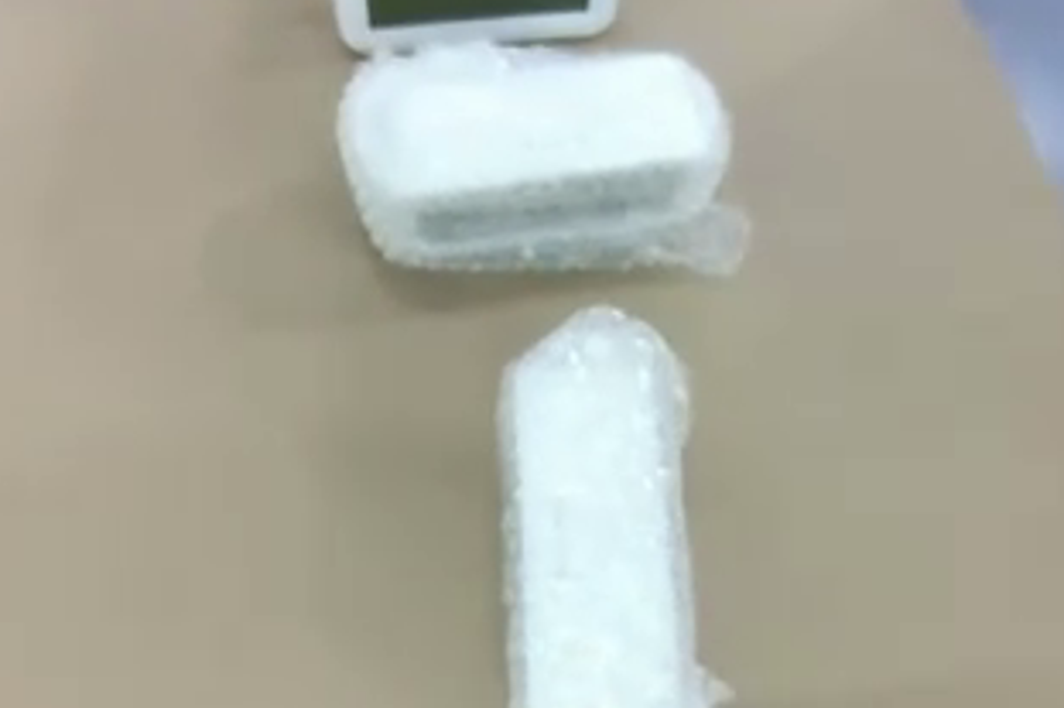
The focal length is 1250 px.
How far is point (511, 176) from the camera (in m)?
0.472
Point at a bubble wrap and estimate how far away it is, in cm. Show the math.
Location: (610, 696)
Edge pixels: (507, 571), (688, 567)
Size in the image = sqrt((688 - 507)**2 + (571 - 567)**2) = 181 px
Physical size ~ 5.8 cm
Distance = focal length * physical size / size in the image = 1250 * 5.8 / 181 = 40.1 cm
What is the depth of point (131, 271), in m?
0.536
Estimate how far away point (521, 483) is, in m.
0.411
